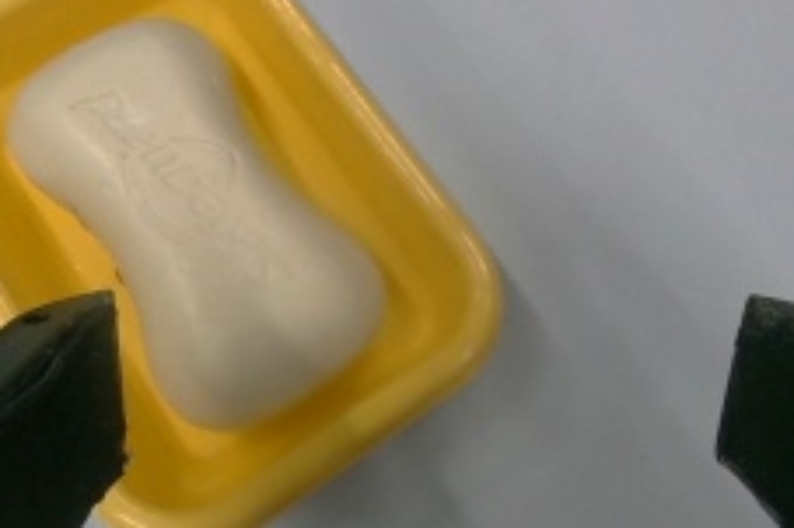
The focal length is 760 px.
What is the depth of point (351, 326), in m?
0.149
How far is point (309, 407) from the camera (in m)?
0.157
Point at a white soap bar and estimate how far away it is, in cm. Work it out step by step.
Position in the image: (250, 277)
Opposite edges: (87, 39), (306, 389)
Size in the image = √((306 − 87)² + (389 − 39)²) = 413 px
True size ≈ 8.7 cm
Depth = focal length × true size / size in the image = 760 × 8.7 / 413 = 16.0 cm
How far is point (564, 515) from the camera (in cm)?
17.8
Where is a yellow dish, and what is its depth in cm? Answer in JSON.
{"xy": [208, 484], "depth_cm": 15.3}
